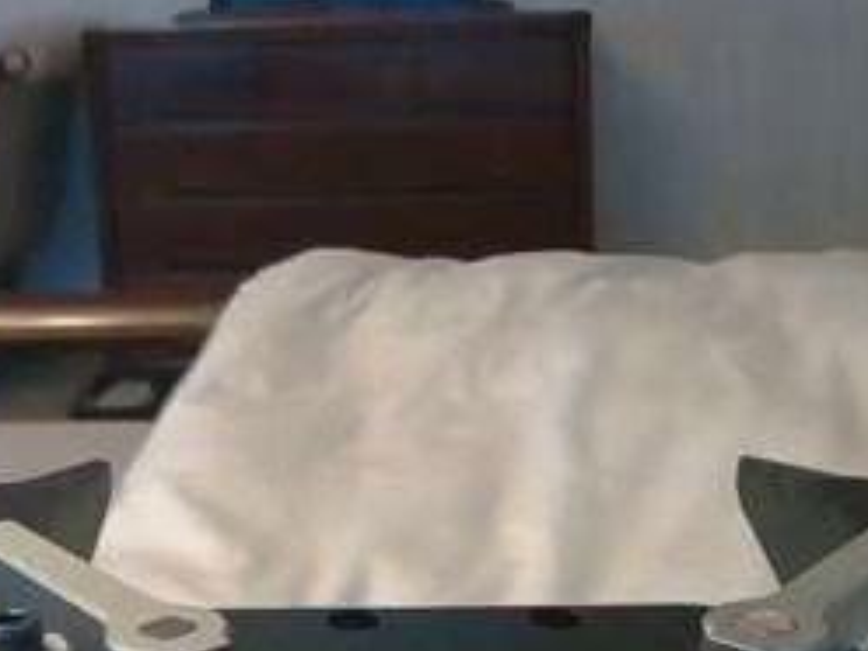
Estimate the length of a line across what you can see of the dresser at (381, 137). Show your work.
True size ≈ 111.7 cm
Edges: (98, 163), (586, 119)
Apparent size = sqrt((586 - 98)^2 + (163 - 119)^2) = 490 px
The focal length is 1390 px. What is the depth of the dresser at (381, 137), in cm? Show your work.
Distance from the camera = focal length * true size / apparent size = 1390 * 111.7 / 490 = 316.9 cm
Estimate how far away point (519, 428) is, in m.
1.061
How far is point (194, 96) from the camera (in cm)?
315.3
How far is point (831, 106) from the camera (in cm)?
356.3
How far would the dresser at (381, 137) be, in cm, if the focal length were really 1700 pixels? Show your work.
Distance from the camera = focal length * true size / apparent size = 1700 * 111.7 / 490 = 387.5 cm
